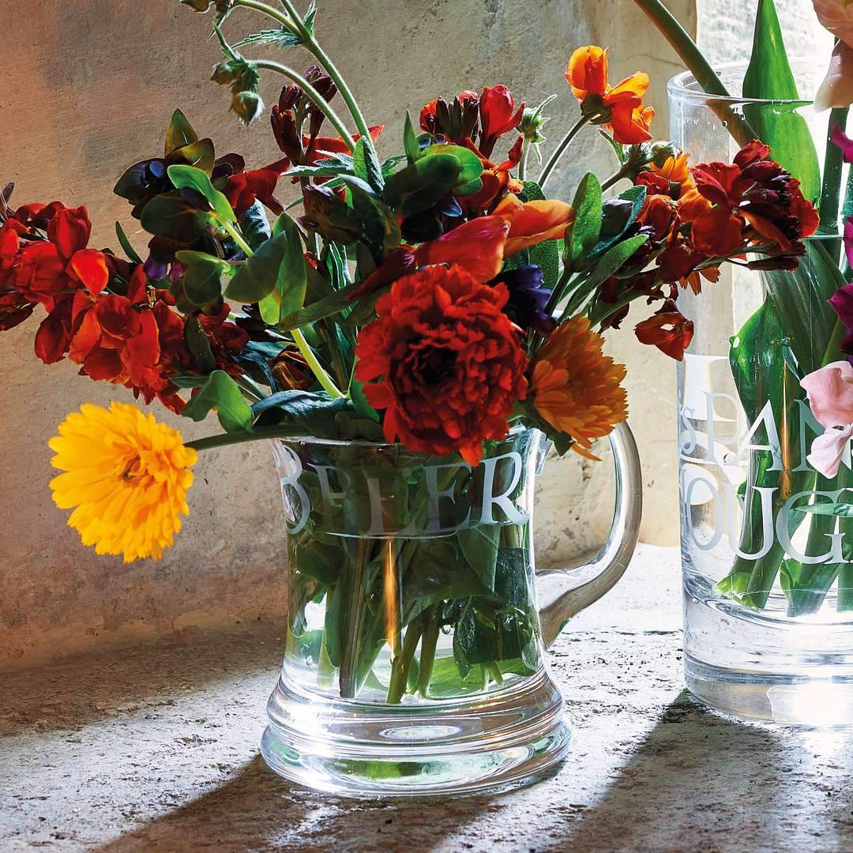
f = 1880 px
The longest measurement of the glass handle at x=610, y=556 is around 8.7 centimeters.
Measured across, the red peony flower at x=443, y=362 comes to 6.2 centimeters.
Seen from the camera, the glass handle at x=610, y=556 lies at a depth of 73.6 centimeters.
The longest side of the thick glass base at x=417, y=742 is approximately 11.2 centimeters.
